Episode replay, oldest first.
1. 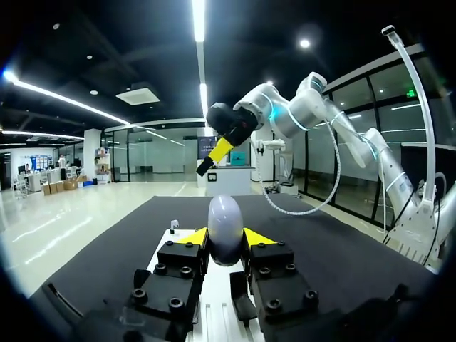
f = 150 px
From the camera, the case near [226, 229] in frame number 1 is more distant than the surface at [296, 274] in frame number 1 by 0.04m.
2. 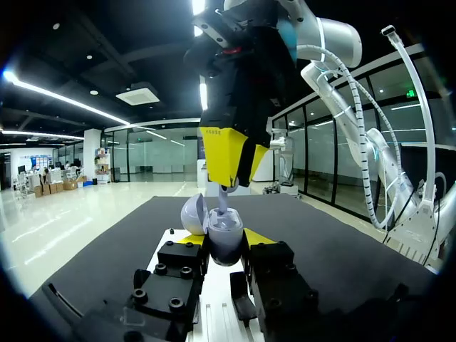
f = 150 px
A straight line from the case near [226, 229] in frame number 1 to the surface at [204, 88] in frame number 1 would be 3.47m long.
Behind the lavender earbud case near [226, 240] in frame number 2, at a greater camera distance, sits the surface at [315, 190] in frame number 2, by 2.97m.
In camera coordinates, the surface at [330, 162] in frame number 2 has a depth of 2.59m.
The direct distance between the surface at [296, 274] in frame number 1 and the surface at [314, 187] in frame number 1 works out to 3.63m.
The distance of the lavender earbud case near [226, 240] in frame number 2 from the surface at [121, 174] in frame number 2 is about 6.13m.
